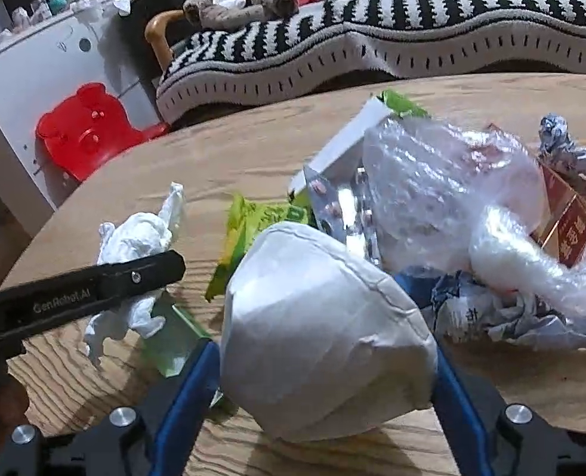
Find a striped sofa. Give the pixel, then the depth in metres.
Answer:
(439, 11), 0.680 metres

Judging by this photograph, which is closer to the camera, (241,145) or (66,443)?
(66,443)

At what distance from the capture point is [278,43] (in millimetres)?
836

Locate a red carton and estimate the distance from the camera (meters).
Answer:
[567,219], 0.156 meters

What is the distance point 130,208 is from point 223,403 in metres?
0.30

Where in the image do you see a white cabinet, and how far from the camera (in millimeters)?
(33, 64), 963 millimeters

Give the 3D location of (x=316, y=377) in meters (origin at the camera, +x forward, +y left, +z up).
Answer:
(0.103, -0.007, -0.041)

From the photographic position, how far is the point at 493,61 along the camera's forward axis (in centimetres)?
68.0

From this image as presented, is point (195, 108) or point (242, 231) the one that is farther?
point (195, 108)

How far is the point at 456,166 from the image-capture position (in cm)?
15.7

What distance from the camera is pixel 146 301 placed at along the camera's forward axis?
173mm

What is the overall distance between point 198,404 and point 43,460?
0.169 feet

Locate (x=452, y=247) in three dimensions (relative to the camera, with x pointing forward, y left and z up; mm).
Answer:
(141, -66, -4)

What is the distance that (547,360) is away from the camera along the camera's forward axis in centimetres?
13.8

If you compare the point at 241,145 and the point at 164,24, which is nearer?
the point at 241,145

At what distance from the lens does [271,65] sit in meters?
0.86

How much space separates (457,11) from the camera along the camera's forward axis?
660 millimetres

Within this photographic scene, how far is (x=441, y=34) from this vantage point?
2.252 feet

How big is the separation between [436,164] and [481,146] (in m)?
0.02

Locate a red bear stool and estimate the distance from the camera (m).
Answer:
[87,136], 1.113 m

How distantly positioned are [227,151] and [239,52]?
0.60 meters

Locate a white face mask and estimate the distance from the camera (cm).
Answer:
[320, 333], 10.0 cm
